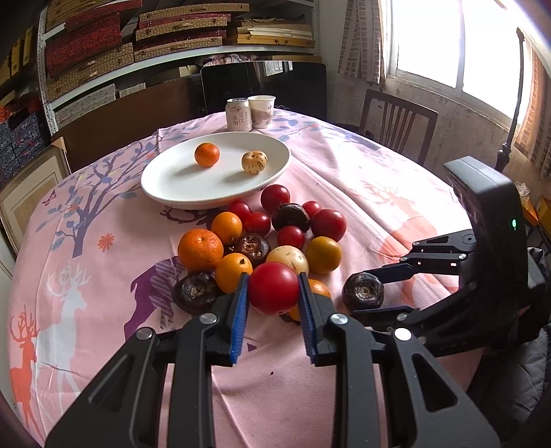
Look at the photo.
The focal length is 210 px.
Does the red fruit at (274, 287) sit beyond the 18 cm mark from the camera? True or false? false
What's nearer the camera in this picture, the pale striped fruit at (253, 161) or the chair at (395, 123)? The pale striped fruit.
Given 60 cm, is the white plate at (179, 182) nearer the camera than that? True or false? true
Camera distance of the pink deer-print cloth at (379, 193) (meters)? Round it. It's 0.31 m away.
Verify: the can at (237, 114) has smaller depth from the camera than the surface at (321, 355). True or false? false
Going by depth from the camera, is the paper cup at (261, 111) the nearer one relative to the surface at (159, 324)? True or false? false
